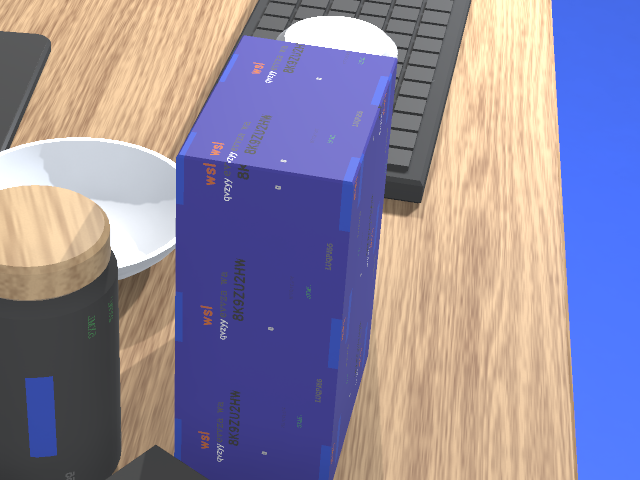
From the viewpoint of this photo, the box seen at x=278, y=258 is 21 in away.
The z-distance from the camera to pixel x=153, y=98 is 34 in.
Looking at pixel x=193, y=368 and pixel x=163, y=359, the camera sits closer to pixel x=193, y=368.
